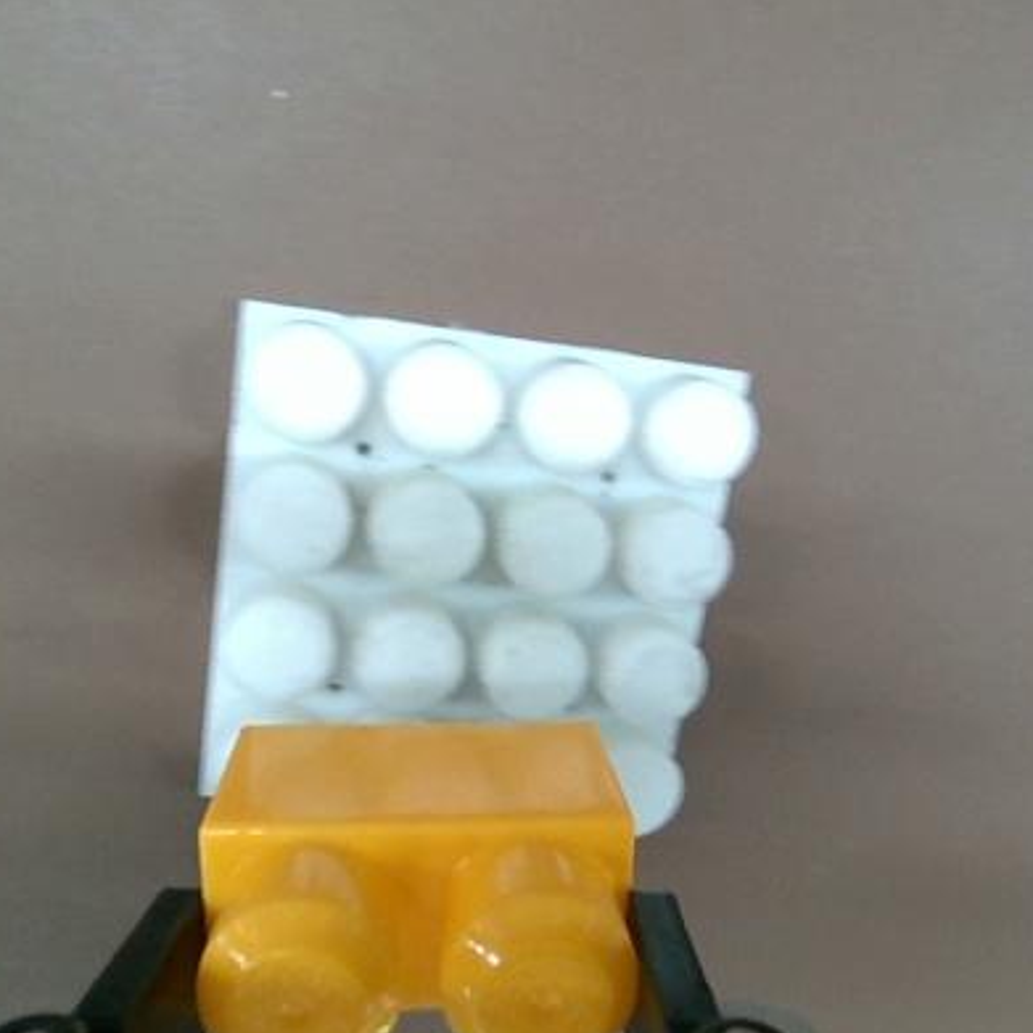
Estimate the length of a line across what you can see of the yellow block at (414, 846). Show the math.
Actual size ≈ 4.5 cm
Edge pixels: (412, 724), (417, 1007)
Size in the image = sqrt((417 - 412)^2 + (1007 - 724)^2) = 283 px
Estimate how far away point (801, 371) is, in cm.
26.8
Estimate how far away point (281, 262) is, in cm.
24.0
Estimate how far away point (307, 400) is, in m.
0.23
